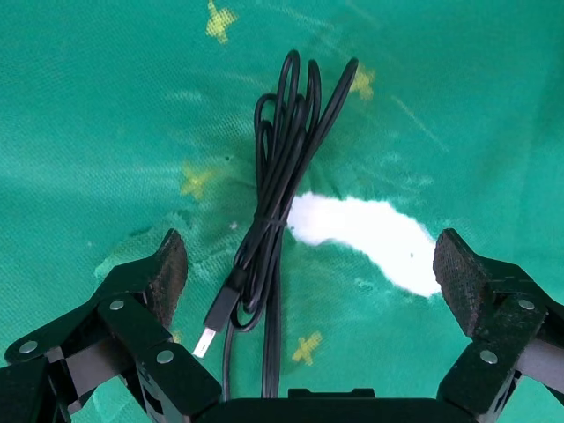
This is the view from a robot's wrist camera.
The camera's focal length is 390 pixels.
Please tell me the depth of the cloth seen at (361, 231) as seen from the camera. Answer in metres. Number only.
0.158

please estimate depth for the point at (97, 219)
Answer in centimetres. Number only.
14.0

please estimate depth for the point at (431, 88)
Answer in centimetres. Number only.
15.9

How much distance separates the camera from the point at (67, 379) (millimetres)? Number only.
90

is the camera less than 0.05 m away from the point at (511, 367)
no

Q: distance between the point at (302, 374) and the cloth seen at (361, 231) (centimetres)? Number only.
6.4

